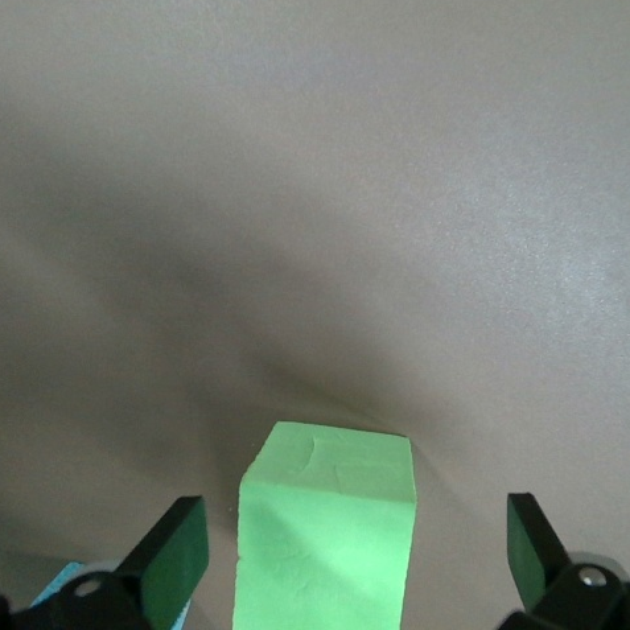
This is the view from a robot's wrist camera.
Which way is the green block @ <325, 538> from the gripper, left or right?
left
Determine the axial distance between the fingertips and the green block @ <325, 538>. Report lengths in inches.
roughly 0.2 in
